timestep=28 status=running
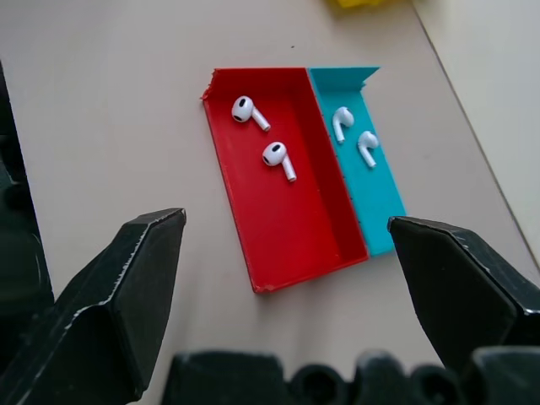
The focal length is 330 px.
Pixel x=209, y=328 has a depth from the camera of 7.7 in.
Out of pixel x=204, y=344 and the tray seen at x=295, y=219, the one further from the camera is the tray seen at x=295, y=219.
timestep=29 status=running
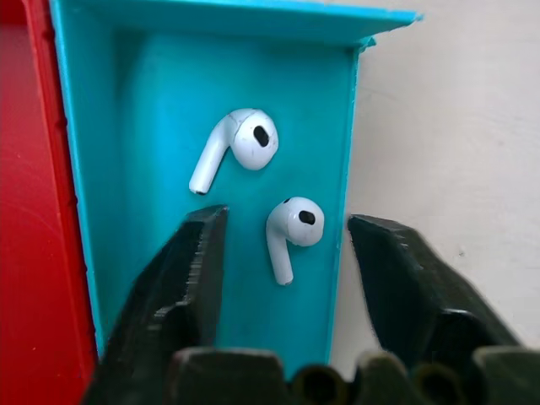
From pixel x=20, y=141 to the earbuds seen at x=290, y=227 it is 3.4 in.
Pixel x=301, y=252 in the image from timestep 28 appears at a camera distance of 9.1 in.
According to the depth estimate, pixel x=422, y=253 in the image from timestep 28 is 3.4 in from the camera.
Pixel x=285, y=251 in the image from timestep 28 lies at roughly 8.9 in from the camera.
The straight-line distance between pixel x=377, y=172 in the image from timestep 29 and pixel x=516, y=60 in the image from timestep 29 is 2.3 in.
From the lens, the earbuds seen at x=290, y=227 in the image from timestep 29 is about 4.0 in away.
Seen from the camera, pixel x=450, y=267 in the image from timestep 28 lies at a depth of 2.9 in.
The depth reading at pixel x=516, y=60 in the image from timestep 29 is 4.3 in.
